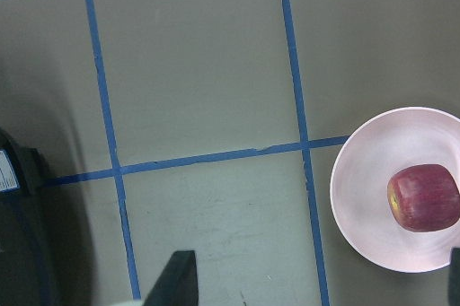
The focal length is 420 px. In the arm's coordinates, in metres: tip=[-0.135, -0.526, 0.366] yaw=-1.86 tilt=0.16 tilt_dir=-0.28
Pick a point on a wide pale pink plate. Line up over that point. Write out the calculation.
Wide pale pink plate: at (370, 214)
Spot straight below the gripper: (309, 177)
Error right in the image ~ 0.075 m
Error up in the image ~ -0.046 m
Image right, in the arm's axes = (cos(yaw), sin(yaw)) = (cos(-1.86), sin(-1.86)) = (-0.285, -0.958)
Image up, in the arm's axes = (-sin(yaw), cos(yaw)) = (0.958, -0.285)
Move = error right * image right + error up * image up = 0.075 * (-0.285, -0.958) + (-0.046) * (0.958, -0.285) = (-0.065, -0.059) m
New position = tip + move = (-0.135, -0.526) + (-0.065, -0.059) = (-0.200, -0.585) m
Distance to move = sqrt((-0.065)**2 + (-0.059)**2) = 0.088 m
Lined up before the move (within 0.02 m)? 0.088 >= 0.02, so no
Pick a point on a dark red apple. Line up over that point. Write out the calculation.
Dark red apple: at (426, 198)
Spot straight below the gripper: (309, 177)
Error right in the image ~ 0.122 m
Error up in the image ~ -0.017 m
Image right, in the arm's axes = (cos(yaw), sin(yaw)) = (cos(-1.86), sin(-1.86)) = (-0.285, -0.958)
Image up, in the arm's axes = (-sin(yaw), cos(yaw)) = (0.958, -0.285)
Move = error right * image right + error up * image up = 0.122 * (-0.285, -0.958) + (-0.017) * (0.958, -0.285) = (-0.051, -0.112) m
New position = tip + move = (-0.135, -0.526) + (-0.051, -0.112) = (-0.186, -0.638) m
Distance to move = sqrt((-0.051)**2 + (-0.112)**2) = 0.123 m
Lined up before the move (within 0.02 m)? 0.123 >= 0.02, so no
